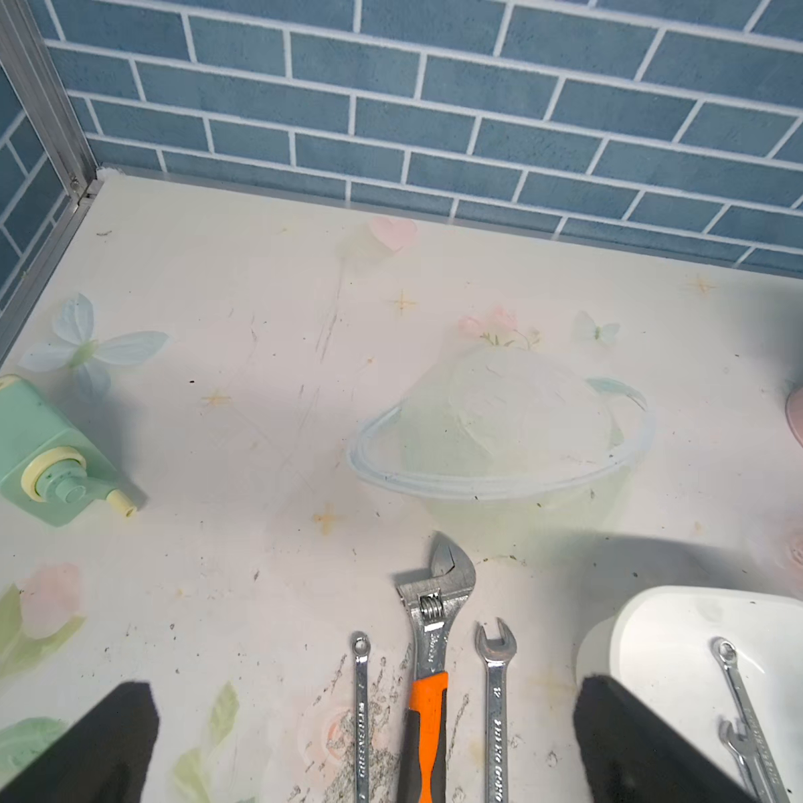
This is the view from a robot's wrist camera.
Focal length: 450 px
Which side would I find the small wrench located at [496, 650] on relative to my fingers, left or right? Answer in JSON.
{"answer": "right"}
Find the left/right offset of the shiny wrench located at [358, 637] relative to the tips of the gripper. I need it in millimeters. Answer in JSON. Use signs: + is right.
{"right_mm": -4}
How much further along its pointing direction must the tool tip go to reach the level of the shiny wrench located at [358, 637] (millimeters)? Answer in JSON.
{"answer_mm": 150}
